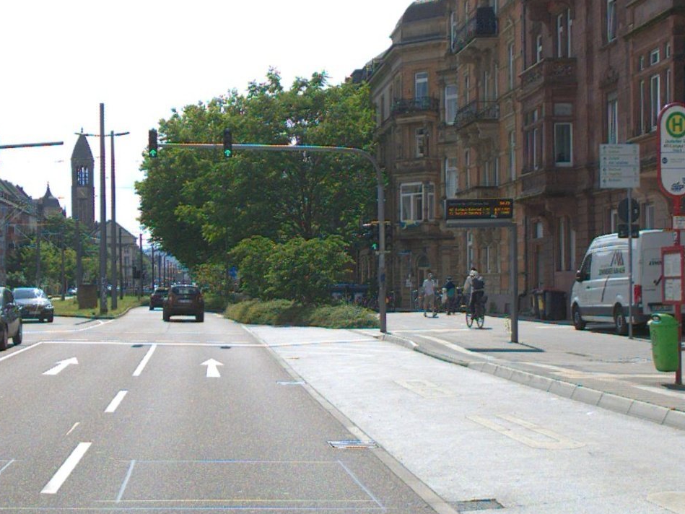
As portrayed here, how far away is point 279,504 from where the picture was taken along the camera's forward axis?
8.47 meters

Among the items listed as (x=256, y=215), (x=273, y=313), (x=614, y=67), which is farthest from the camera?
(x=256, y=215)

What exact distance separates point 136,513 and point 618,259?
24.6 m

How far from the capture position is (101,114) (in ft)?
184

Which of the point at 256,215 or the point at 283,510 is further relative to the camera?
the point at 256,215

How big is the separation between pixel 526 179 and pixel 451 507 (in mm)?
35847

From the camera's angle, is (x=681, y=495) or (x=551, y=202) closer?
(x=681, y=495)

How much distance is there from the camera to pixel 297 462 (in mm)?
10513

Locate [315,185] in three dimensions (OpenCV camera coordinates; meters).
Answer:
(-1.83, -4.50, 77.31)

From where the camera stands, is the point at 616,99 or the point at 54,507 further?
the point at 616,99

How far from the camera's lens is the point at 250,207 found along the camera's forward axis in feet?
241

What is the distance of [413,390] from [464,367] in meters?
3.72

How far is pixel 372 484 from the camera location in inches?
372

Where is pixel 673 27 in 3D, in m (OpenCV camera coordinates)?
(8.36, -5.53, 30.53)

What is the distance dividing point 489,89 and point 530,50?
6426 millimetres

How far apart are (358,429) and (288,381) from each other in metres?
6.68

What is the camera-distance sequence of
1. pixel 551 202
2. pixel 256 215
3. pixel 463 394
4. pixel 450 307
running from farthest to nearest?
pixel 256 215
pixel 450 307
pixel 551 202
pixel 463 394

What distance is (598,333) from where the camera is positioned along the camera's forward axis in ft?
103

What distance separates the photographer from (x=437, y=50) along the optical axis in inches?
2929

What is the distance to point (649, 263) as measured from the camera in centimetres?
2940

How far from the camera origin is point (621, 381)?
51.9 feet

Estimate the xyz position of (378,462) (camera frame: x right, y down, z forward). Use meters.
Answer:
(0.33, 1.78, 10.64)

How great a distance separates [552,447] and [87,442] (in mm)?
4554
